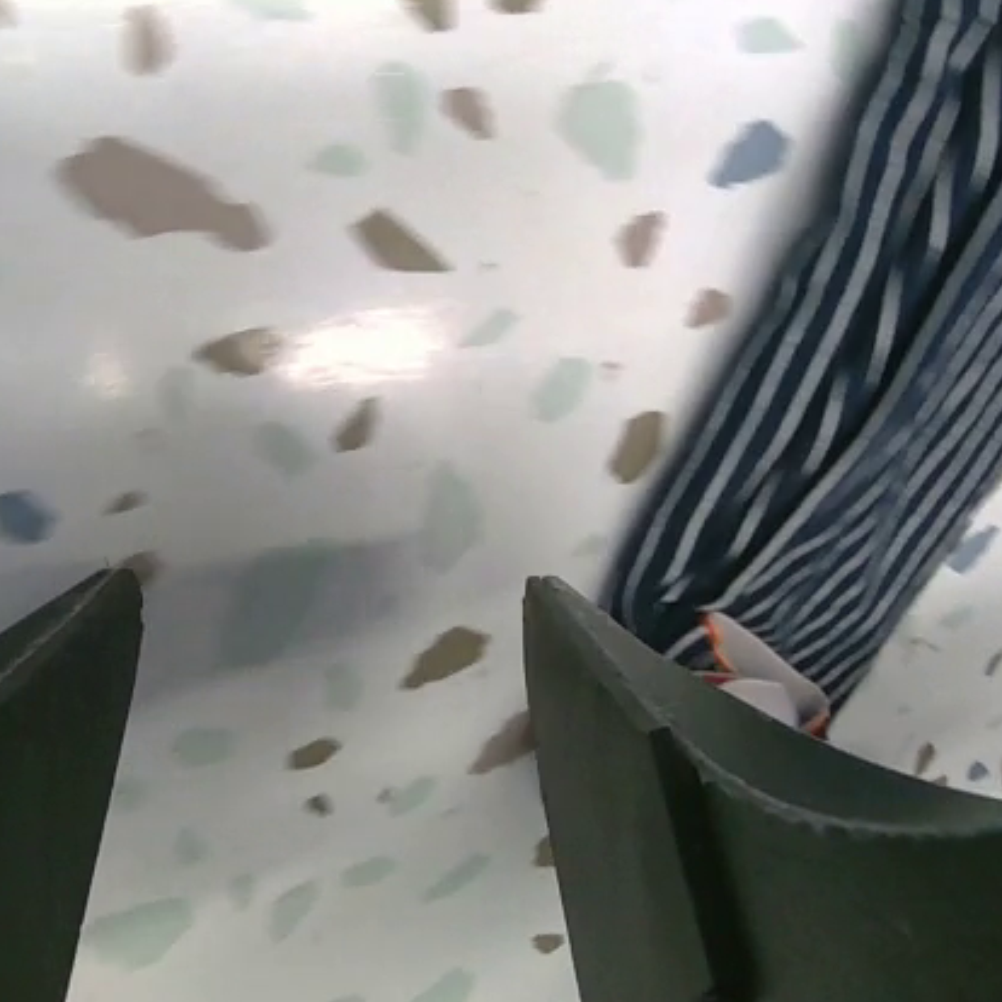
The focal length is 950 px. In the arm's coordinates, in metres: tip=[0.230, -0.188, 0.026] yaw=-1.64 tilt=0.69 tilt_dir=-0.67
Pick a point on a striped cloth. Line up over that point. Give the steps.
Striped cloth: pixel (954, 274)
Where the gripper would land: (289, 553)
Gap right in the picture ≈ 0.148 m
Gap up in the picture ≈ 0.043 m
Picture right, in the arm's axes = (cos(yaw), sin(yaw)) = (cos(-1.64), sin(-1.64)) = (-0.069, -0.998)
Picture up, in the arm's axes = (-sin(yaw), cos(yaw)) = (0.998, -0.069)
Move = gap right · picture right + gap up · picture up = 0.148 · (-0.069, -0.998) + 0.043 · (0.998, -0.069) = (0.033, -0.151) m
Goal = tip + move = (0.230, -0.188) + (0.033, -0.151) = (0.263, -0.339) m
Length of the move = √(0.033² + (-0.151)²) = 0.155 m
Lined up to begin with (within 0.02 m)? 0.155 ≥ 0.02, so no
